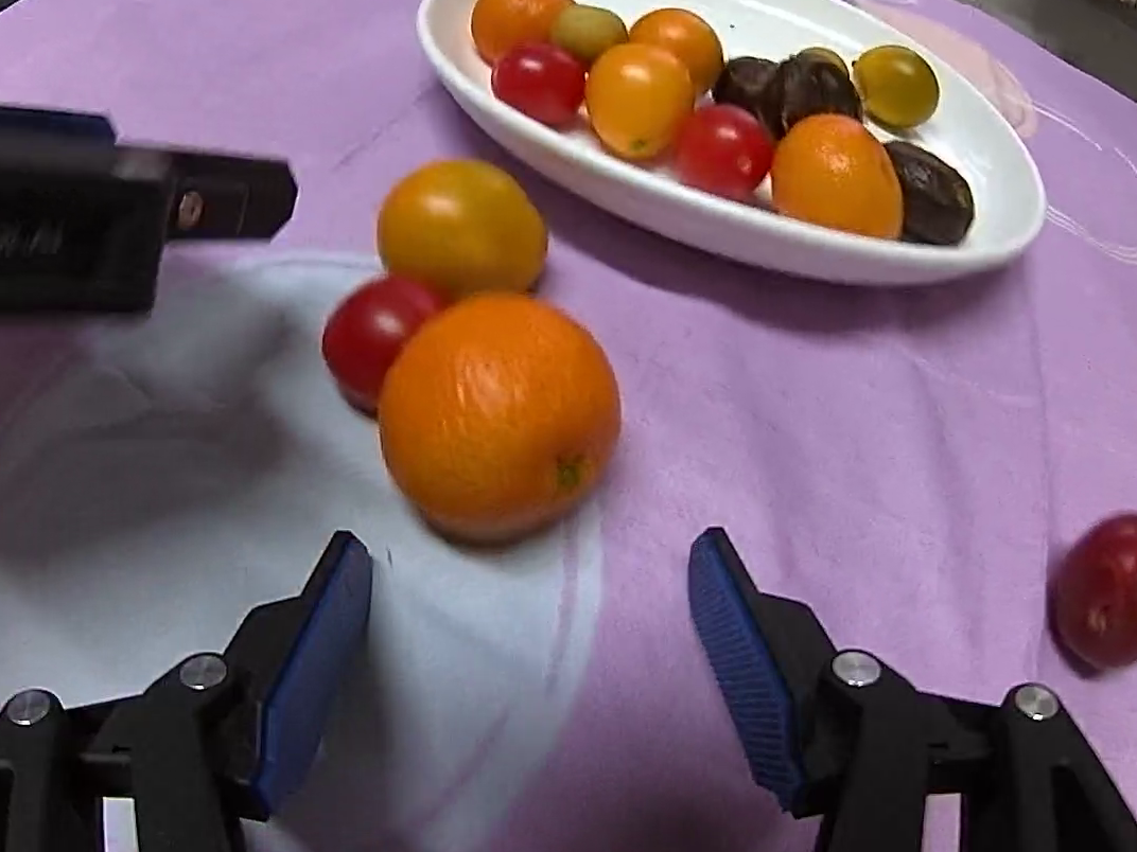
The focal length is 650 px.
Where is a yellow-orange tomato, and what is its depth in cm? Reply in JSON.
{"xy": [459, 228], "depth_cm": 14.5}
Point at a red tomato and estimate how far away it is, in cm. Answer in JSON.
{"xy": [372, 337], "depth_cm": 13.0}
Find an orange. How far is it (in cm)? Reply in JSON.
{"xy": [500, 415], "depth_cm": 10.4}
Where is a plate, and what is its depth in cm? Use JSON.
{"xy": [998, 152], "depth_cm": 21.5}
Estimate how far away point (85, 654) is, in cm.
10.2
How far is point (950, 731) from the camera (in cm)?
6.5
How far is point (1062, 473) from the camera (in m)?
0.14
